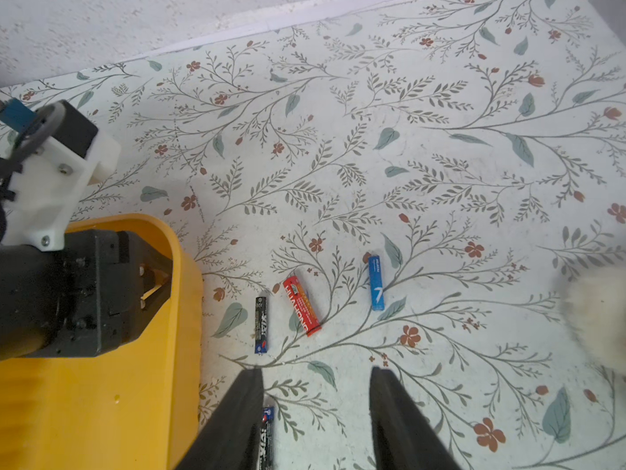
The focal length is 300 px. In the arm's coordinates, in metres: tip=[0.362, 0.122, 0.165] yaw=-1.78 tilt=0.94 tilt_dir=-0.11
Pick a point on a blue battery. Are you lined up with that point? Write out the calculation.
Blue battery: pixel (376, 280)
Going straight down, the gripper lands at: (344, 384)
Error right in the image ≈ 0.030 m
Error up in the image ≈ 0.072 m
Image right, in the arm's axes = (cos(yaw), sin(yaw)) = (cos(-1.78), sin(-1.78)) = (-0.208, -0.978)
Image up, in the arm's axes = (-sin(yaw), cos(yaw)) = (0.978, -0.208)
Move = error right · image right + error up · image up = 0.030 · (-0.208, -0.978) + 0.072 · (0.978, -0.208) = (0.064, -0.044) m
Target = tip + move = (0.362, 0.122) + (0.064, -0.044) = (0.426, 0.078) m
Length of the move = √(0.064² + (-0.044)²) = 0.078 m
Lined up (within 0.02 m)? 0.078 ≥ 0.02, so no
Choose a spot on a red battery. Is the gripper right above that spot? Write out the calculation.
Red battery: pixel (296, 293)
Going straight down, the gripper lands at: (344, 384)
Error right in the image ≈ -0.037 m
Error up in the image ≈ 0.063 m
Image right, in the arm's axes = (cos(yaw), sin(yaw)) = (cos(-1.78), sin(-1.78)) = (-0.208, -0.978)
Image up, in the arm's axes = (-sin(yaw), cos(yaw)) = (0.978, -0.208)
Move = error right · image right + error up · image up = -0.037 · (-0.208, -0.978) + 0.063 · (0.978, -0.208) = (0.069, 0.023) m
Target = tip + move = (0.362, 0.122) + (0.069, 0.023) = (0.431, 0.145) m
Length of the move = √(0.069² + 0.023²) = 0.073 m
Lined up (within 0.02 m)? 0.073 ≥ 0.02, so no
